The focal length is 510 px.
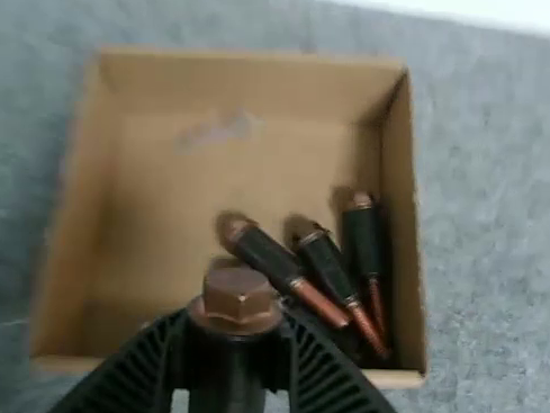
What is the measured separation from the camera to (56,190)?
28.2cm

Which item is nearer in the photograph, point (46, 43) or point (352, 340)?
point (352, 340)

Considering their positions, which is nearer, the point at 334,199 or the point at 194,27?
the point at 334,199

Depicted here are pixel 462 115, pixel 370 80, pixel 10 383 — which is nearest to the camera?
pixel 10 383

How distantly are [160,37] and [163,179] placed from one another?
10.6 centimetres

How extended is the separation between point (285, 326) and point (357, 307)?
13.0 centimetres

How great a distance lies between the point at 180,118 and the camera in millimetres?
301

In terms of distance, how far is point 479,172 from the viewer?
0.294 meters

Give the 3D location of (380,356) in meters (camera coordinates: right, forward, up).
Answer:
(0.050, 0.238, -0.070)

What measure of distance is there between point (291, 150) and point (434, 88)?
100mm

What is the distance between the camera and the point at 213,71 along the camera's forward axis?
27.2 cm

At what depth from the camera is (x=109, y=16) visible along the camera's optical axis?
1.115 feet

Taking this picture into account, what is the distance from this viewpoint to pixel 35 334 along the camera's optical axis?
8.08 inches

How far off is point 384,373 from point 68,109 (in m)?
0.235

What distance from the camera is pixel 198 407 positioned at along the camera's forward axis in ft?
0.379

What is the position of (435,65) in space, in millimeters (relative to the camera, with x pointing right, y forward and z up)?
(101, 328, 88)

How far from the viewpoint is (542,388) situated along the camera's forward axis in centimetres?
24.2

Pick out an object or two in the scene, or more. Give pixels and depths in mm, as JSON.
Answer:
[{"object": "black sleeve", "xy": [225, 389], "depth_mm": 110}]
